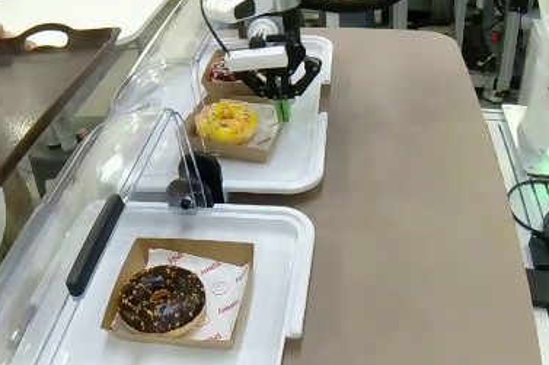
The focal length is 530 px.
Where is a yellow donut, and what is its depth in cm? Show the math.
Location: (227, 121)
Edges: (197, 122), (257, 122)
Size in pixels = 257 - 197 = 60 px
True size ≈ 8.8 cm
Depth = focal length × true size / size in pixels = 530 × 8.8 / 60 = 77.7 cm
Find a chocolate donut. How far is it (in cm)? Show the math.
Location: (163, 300)
Edges: (119, 294), (205, 305)
Size in pixels = √((205 - 119)² + (305 - 294)²) = 87 px
True size ≈ 9.2 cm
Depth = focal length × true size / size in pixels = 530 × 9.2 / 87 = 56.0 cm
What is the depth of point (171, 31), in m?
0.684
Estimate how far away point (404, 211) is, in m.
0.639
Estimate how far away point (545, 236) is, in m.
0.740
